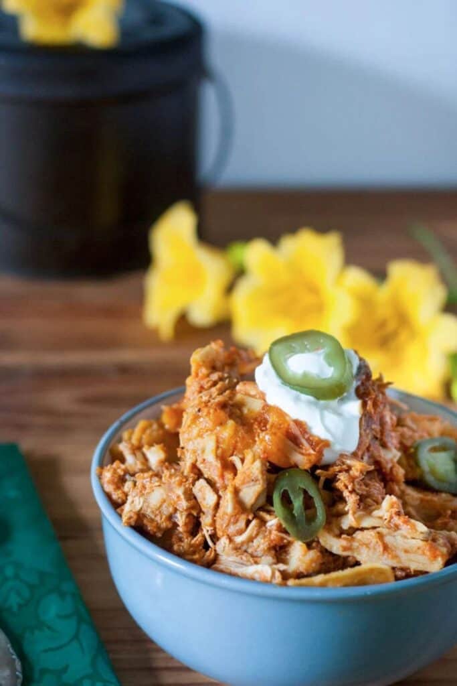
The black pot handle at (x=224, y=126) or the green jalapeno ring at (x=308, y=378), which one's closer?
the green jalapeno ring
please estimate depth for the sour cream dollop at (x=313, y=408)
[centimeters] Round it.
about 47 centimeters
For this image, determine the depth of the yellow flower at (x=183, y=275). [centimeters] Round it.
about 75 centimeters
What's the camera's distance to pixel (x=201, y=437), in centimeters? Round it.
about 48 centimeters
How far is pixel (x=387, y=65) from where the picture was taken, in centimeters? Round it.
about 93 centimeters
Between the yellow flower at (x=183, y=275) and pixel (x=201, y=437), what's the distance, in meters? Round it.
about 0.28 meters
